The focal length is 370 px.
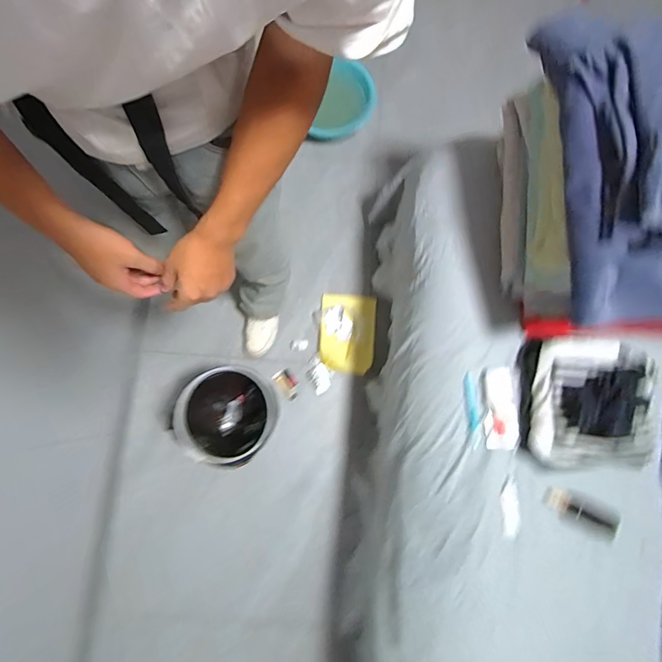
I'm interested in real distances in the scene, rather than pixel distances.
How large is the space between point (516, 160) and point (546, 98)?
0.130 meters

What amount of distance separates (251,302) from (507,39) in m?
1.617

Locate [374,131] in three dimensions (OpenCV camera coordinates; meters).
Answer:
(0.183, -0.828, 1.553)

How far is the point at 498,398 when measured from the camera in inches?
31.10

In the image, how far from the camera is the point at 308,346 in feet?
4.225

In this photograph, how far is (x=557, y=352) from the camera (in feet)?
2.440

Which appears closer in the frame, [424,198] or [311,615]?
[424,198]

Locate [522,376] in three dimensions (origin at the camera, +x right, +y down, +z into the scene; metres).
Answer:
(0.404, 0.096, 0.790)

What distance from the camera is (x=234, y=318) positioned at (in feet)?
4.325

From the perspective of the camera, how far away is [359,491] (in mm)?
1141

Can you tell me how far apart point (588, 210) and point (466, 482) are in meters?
0.556

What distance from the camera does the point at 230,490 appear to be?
1.299m

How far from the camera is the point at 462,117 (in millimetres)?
1571

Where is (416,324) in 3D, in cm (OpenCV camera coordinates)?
(20.7, -1.7, 90.2)

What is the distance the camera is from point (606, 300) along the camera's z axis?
0.590 meters

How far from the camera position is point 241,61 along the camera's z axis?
399 mm

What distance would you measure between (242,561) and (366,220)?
125.0cm

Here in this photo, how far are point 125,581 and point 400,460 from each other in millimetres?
1000

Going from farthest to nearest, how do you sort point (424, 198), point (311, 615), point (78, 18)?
point (311, 615) > point (424, 198) > point (78, 18)

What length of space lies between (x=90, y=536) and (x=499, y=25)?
7.900ft

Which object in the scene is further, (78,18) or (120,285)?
(120,285)

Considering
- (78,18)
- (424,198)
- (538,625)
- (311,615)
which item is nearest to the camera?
(78,18)

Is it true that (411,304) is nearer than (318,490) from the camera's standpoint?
Yes
